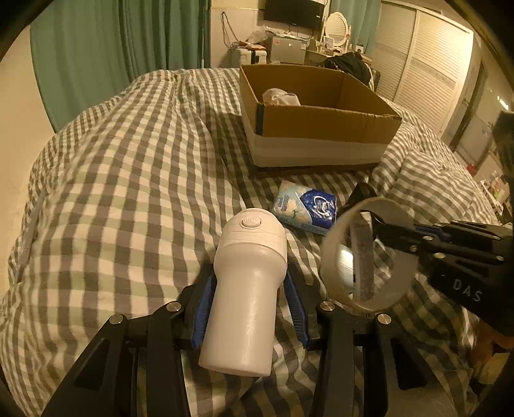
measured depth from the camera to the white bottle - 85 mm
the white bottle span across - 30 mm
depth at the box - 202 mm
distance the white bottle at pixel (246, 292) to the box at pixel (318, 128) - 198 mm
